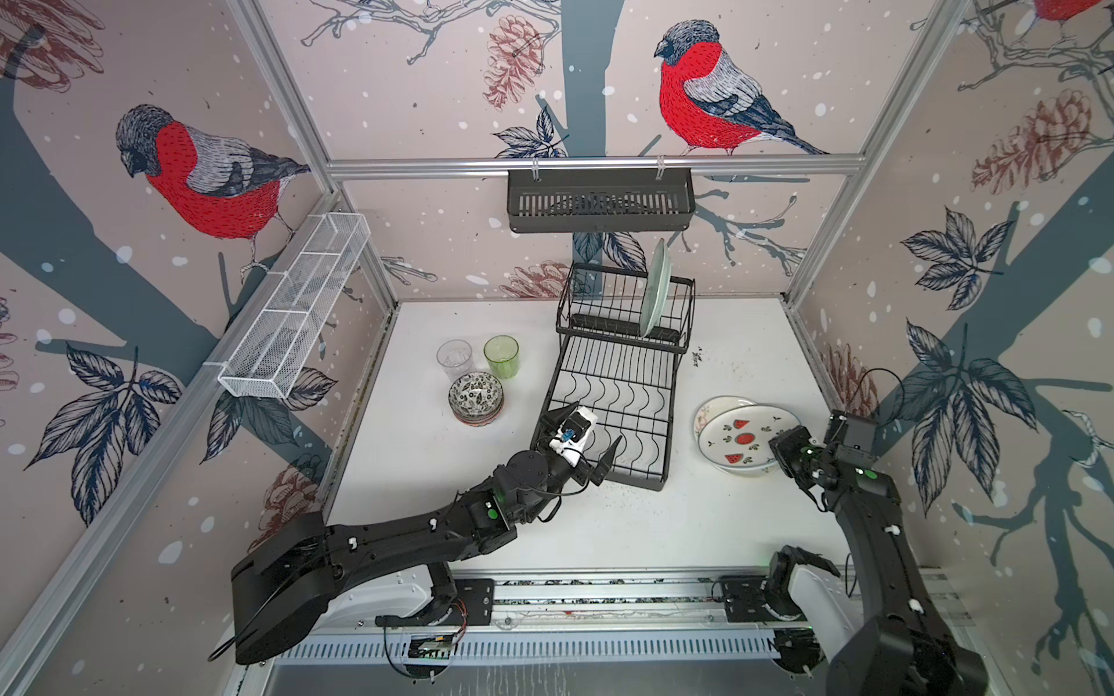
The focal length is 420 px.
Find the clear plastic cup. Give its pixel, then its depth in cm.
(456, 357), 106.7 cm
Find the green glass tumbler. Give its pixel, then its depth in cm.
(503, 360), 99.0 cm
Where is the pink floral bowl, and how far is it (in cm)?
(472, 394), 97.4 cm
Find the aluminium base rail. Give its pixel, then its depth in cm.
(489, 619), 72.9 cm
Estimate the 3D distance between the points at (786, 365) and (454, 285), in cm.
93.6
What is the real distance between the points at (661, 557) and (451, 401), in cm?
53.1
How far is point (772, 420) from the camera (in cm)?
90.4
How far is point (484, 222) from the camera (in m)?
1.09
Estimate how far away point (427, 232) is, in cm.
110.2
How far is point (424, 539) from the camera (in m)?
0.52
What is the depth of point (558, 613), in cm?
73.7
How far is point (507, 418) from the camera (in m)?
0.99
